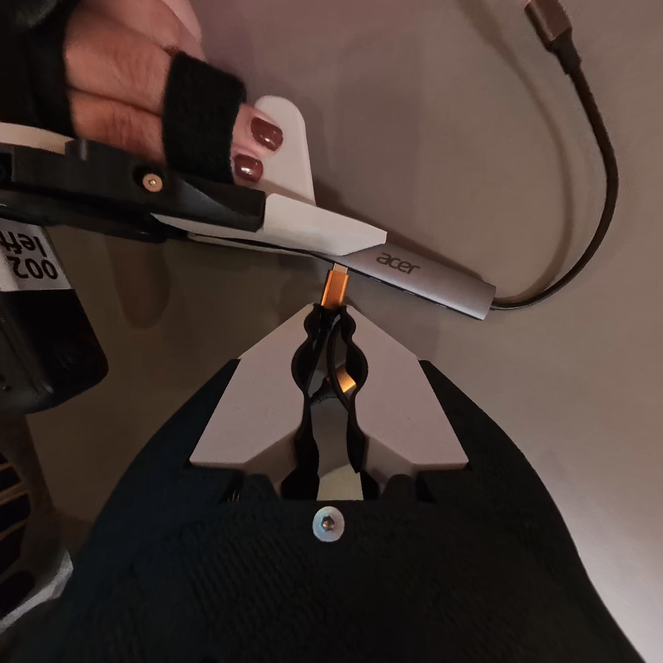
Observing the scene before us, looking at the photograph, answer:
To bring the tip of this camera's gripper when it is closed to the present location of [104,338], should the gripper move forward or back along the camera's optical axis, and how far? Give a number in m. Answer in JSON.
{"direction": "forward", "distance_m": 0.038}

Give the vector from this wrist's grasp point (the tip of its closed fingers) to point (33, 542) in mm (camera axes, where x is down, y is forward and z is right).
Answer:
(169, 51, -219)

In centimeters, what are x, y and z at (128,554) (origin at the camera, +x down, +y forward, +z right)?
(4.0, 5.0, -3.6)

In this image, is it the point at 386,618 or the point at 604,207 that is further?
the point at 604,207

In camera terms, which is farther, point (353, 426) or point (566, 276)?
point (566, 276)

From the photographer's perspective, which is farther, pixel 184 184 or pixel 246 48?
pixel 246 48

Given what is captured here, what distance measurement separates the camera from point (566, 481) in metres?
0.171

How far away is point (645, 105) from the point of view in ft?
0.503

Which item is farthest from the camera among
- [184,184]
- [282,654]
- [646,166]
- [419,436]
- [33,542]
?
[33,542]

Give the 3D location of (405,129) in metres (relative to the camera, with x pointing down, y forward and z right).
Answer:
(-0.120, 0.166, 0.044)

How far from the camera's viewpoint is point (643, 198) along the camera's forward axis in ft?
0.514

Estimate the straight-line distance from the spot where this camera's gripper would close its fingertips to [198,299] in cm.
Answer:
9.4

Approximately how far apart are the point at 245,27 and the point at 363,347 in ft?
0.699

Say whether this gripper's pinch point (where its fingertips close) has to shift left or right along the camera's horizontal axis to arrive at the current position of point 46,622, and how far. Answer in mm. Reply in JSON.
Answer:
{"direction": "left", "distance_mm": 43}

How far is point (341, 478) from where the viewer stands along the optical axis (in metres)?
0.184

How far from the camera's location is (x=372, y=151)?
0.168 m

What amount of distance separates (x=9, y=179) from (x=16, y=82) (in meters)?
0.029

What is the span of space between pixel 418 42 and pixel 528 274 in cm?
14.9

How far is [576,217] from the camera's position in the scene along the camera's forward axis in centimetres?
16.1

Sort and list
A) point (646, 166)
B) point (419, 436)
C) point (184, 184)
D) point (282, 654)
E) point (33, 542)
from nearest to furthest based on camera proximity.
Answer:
point (282, 654), point (419, 436), point (184, 184), point (646, 166), point (33, 542)

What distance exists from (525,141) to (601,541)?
0.803ft

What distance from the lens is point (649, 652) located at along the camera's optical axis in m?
0.172

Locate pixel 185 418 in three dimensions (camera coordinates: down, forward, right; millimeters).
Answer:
(23, 75, -39)

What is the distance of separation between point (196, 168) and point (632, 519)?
0.976 ft

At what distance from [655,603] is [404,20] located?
381 millimetres

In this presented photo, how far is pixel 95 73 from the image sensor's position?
9.0cm

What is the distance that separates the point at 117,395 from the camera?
193 millimetres
